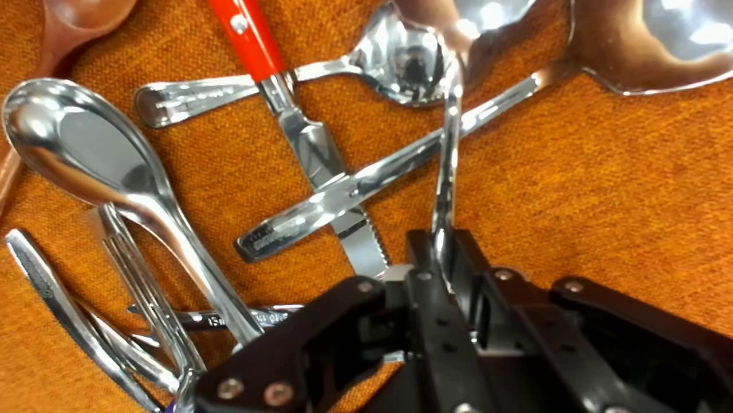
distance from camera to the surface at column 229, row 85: 6.3 in
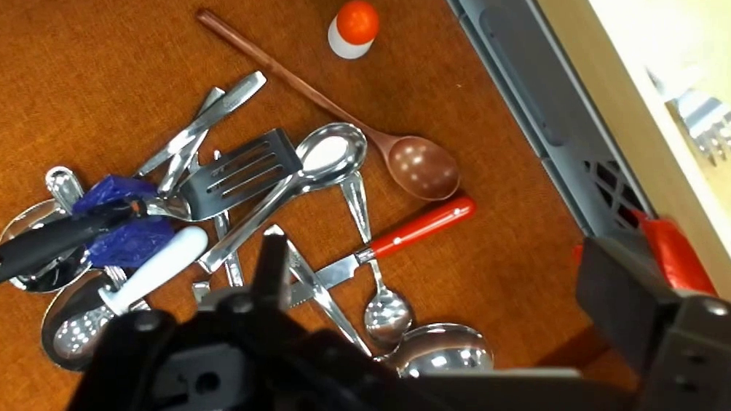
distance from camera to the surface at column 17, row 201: 15.0 in
